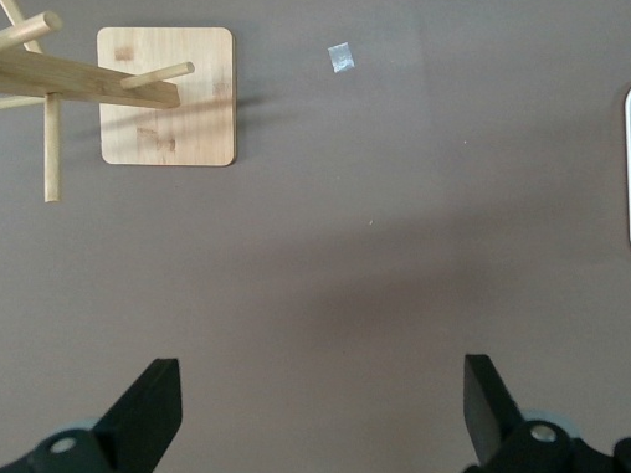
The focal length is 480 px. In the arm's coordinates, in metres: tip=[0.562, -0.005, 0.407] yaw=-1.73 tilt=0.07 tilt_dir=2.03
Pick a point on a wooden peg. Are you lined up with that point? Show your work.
Wooden peg: pixel (44, 24)
Where the gripper would land: (366, 193)
Offset right in the picture ≈ -0.146 m
Offset up in the picture ≈ 0.134 m
Picture right, in the arm's axes = (cos(yaw), sin(yaw)) = (cos(-1.73), sin(-1.73)) = (-0.159, -0.987)
Picture up, in the arm's axes = (-sin(yaw), cos(yaw)) = (0.987, -0.159)
Move = offset right · picture right + offset up · picture up = -0.146 · (-0.159, -0.987) + 0.134 · (0.987, -0.159) = (0.155, 0.123) m
Target = tip + move = (0.562, -0.005) + (0.155, 0.123) = (0.717, 0.118) m
Distance to move = √(0.155² + 0.123²) = 0.198 m
Lined up (within 0.02 m)? 0.198 ≥ 0.02, so no
